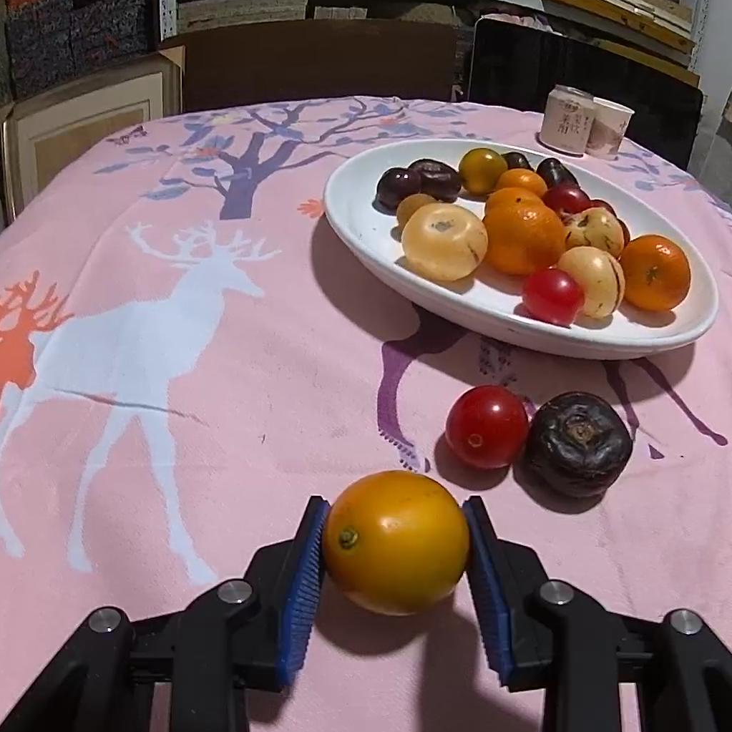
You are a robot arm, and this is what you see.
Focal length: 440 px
**Question:** Quick check: width of the yellow-orange tomato located at (393, 544) in cm? Reply in plain English.
**Answer:** Close to 3.5 centimetres.

**Question:** Do you know how wide the small red tomato located at (485, 431) is in cm? Reply in plain English.
**Answer:** 2.8 centimetres, roughly.

**Question:** What's the z-distance of the dark purple wrinkled fruit located at (580, 444) from the camera in cm? Reply in plain English.
**Answer:** About 14.6 centimetres from the camera.

